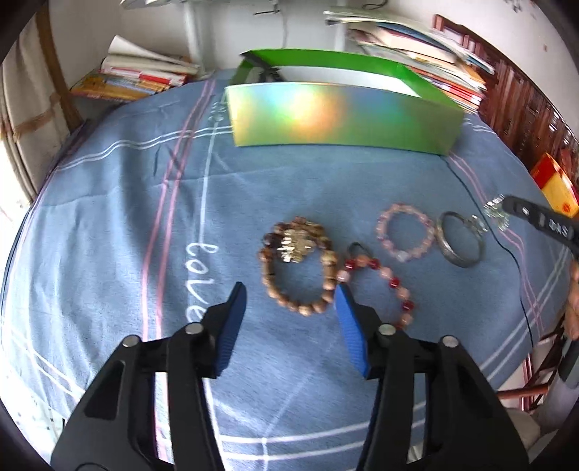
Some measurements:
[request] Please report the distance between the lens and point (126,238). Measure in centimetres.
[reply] around 16 cm
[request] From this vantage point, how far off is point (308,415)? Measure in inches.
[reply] around 4 in
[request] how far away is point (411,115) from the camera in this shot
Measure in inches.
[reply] around 7 in
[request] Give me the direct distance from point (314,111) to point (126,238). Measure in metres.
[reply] around 0.21 m
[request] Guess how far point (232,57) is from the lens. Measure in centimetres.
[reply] around 44 cm
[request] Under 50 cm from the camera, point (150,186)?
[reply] yes
